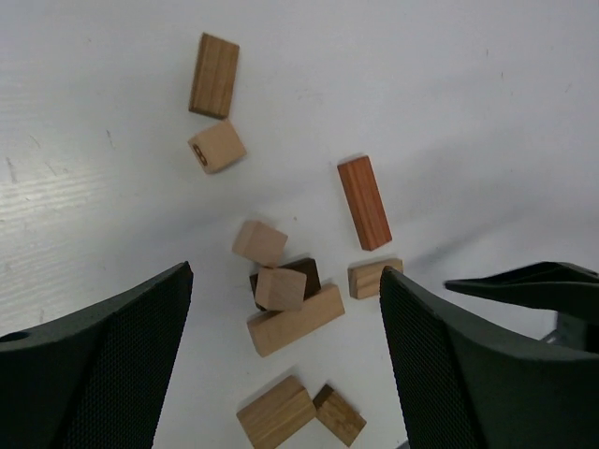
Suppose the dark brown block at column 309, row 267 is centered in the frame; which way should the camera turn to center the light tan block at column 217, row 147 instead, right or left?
left
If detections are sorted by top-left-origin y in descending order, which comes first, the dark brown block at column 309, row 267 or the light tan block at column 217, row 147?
the dark brown block
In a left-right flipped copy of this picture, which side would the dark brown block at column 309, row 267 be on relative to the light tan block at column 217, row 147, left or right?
left
